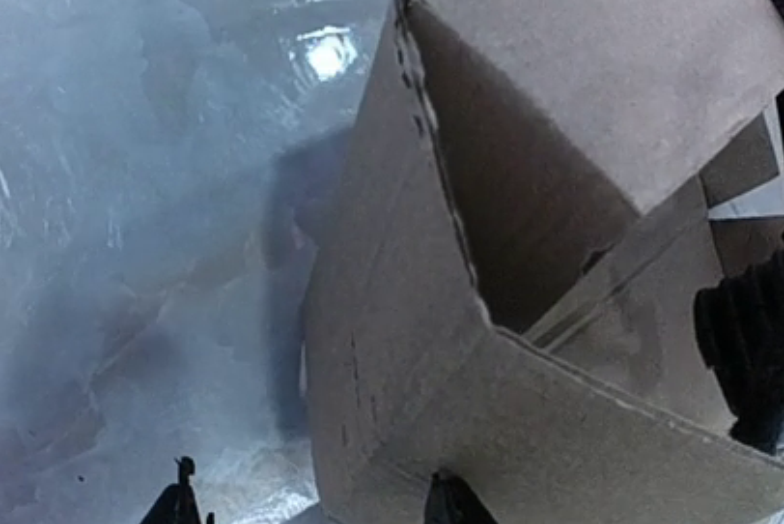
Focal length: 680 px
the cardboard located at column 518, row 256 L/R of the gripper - Right
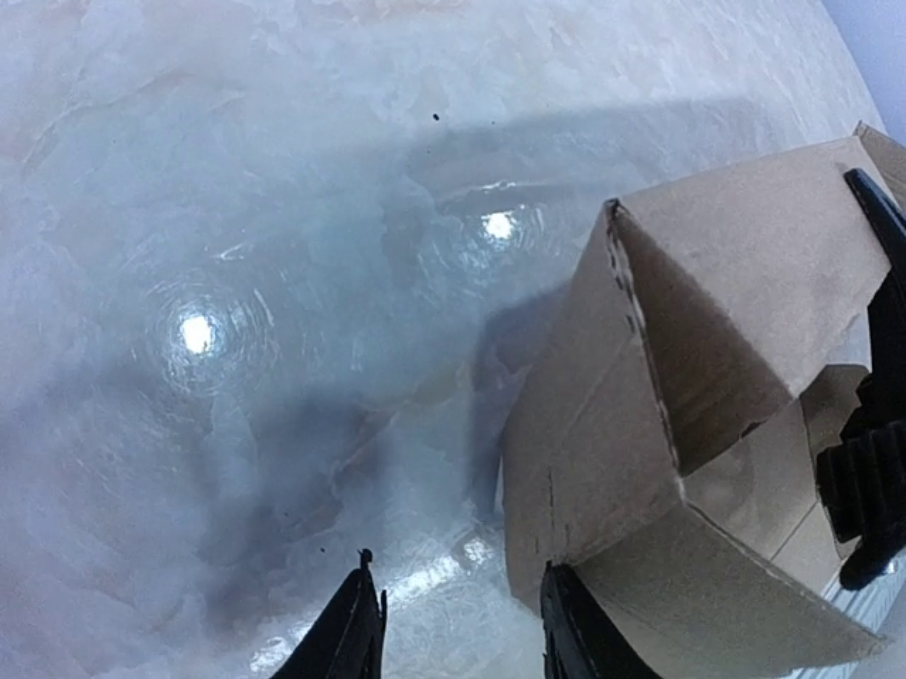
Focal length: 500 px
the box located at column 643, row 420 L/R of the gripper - Right
